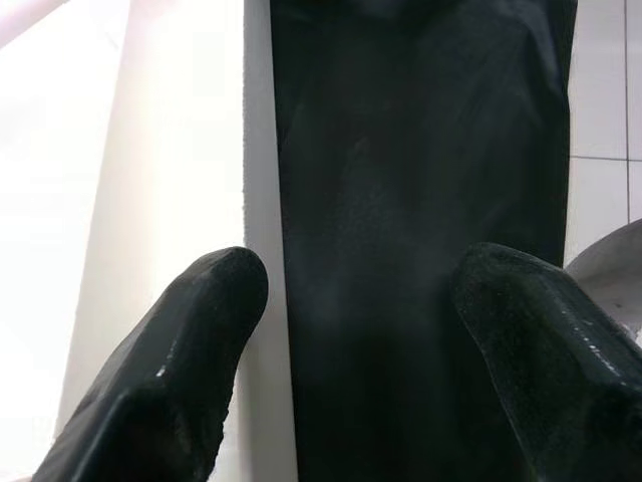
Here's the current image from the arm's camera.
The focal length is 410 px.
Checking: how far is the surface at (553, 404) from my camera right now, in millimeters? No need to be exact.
Close to 63 millimetres.
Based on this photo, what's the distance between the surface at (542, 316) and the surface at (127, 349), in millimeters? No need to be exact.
I'd say 65 millimetres.
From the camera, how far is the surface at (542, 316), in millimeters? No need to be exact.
I'd say 66 millimetres.
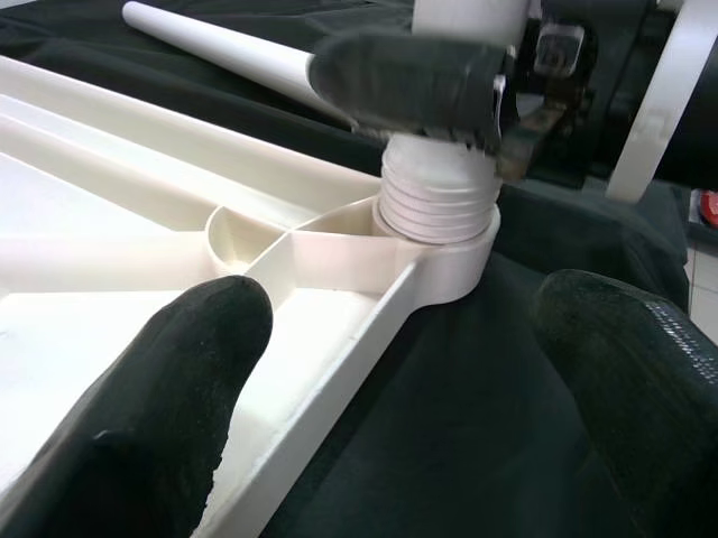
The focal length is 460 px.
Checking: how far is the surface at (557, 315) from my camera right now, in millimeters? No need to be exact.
Close to 88 millimetres.
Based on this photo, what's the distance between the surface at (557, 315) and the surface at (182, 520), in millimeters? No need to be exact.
I'd say 73 millimetres.
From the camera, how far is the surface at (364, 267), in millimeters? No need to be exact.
I'd say 183 millimetres.
